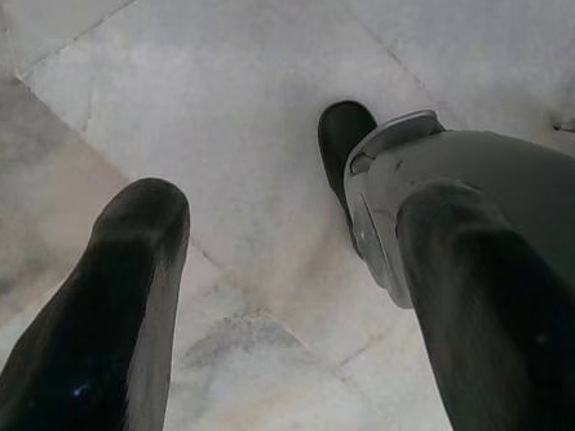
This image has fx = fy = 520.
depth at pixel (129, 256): 71 mm
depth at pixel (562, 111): 588 mm
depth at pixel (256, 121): 586 mm
